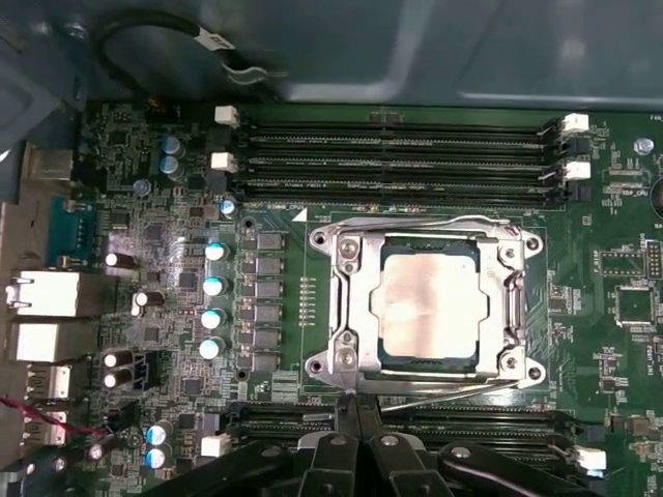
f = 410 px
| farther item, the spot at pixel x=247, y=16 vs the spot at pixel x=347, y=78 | spot at pixel x=347, y=78 |
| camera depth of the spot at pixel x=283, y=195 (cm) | 18.3 |
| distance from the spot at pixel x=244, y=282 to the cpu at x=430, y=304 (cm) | 8.0 |
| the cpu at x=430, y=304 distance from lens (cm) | 17.1 |
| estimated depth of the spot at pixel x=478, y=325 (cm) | 17.2 |
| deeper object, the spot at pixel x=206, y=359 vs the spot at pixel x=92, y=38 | spot at pixel x=206, y=359 |
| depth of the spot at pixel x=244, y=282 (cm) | 18.1 |
